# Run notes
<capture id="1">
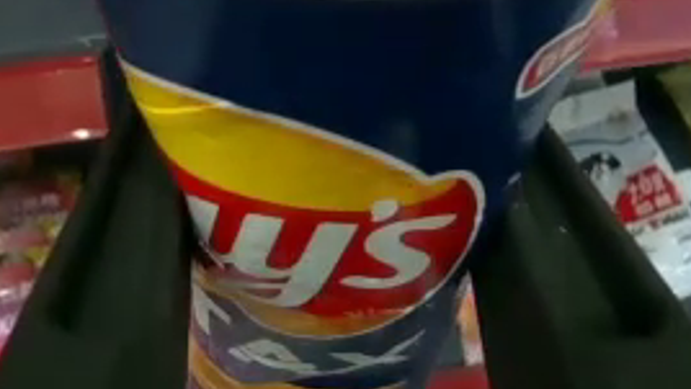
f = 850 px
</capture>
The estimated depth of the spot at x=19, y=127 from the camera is 367 mm.
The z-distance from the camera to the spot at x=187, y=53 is 64 mm.
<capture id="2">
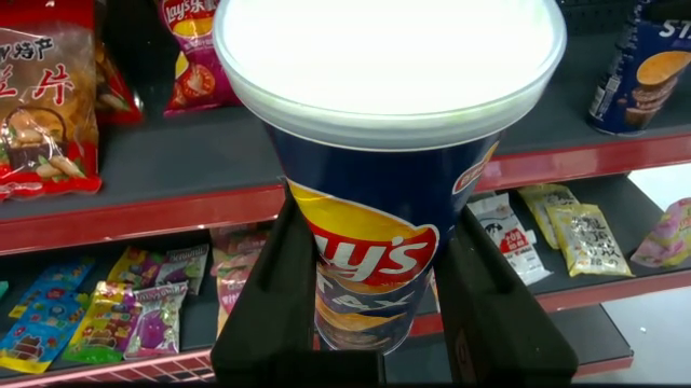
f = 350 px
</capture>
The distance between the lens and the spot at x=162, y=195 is 379 mm.
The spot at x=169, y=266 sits 788 mm from the camera.
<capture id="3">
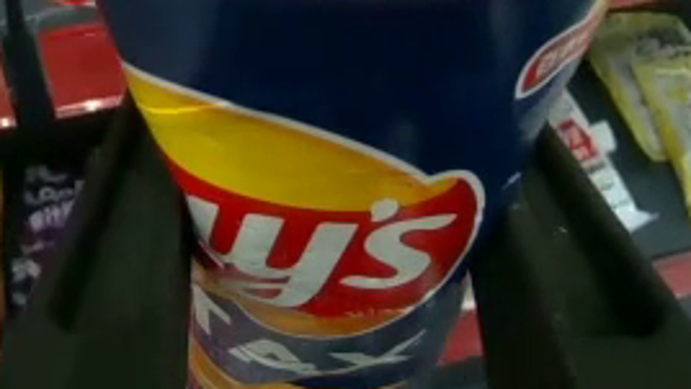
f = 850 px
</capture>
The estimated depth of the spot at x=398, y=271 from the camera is 90 mm.
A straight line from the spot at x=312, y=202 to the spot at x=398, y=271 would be 16 mm long.
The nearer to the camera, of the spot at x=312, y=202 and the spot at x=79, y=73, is the spot at x=312, y=202.
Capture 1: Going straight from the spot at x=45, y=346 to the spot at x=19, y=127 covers 323 mm.
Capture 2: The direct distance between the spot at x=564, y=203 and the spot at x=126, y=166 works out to 923 mm.
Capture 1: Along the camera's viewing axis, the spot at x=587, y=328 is 79 mm out.
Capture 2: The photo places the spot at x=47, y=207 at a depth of 379 mm.
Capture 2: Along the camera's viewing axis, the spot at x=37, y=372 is 667 mm out.
